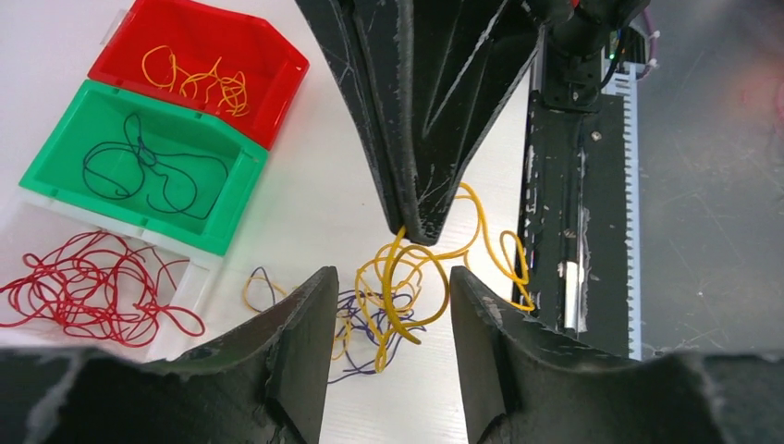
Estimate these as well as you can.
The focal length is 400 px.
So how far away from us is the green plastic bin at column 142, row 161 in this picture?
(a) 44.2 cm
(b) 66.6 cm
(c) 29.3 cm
(a) 44.2 cm
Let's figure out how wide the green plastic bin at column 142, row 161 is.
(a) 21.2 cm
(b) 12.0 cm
(b) 12.0 cm
